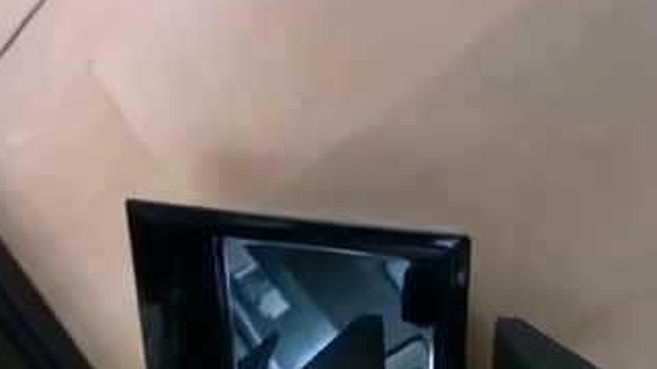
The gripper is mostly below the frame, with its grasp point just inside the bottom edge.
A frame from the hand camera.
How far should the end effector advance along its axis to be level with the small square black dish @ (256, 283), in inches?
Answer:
0.7
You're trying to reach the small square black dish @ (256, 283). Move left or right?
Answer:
left
